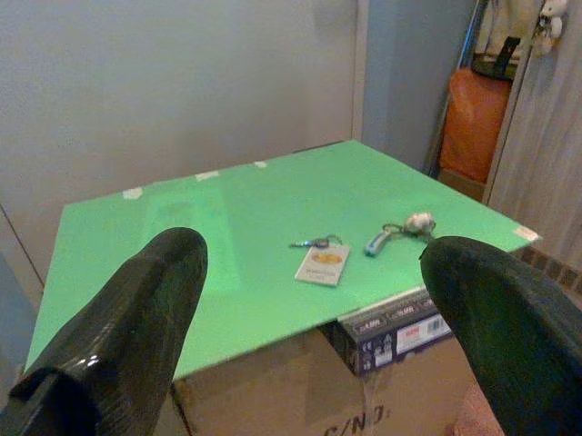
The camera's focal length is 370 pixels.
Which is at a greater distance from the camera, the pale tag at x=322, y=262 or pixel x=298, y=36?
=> pixel x=298, y=36
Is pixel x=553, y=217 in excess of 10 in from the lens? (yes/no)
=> yes
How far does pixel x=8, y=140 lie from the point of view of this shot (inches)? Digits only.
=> 29.0
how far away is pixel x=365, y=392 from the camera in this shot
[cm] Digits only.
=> 53.3
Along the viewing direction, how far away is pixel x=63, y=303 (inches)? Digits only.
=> 17.3
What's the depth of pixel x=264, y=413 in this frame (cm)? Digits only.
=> 46.5
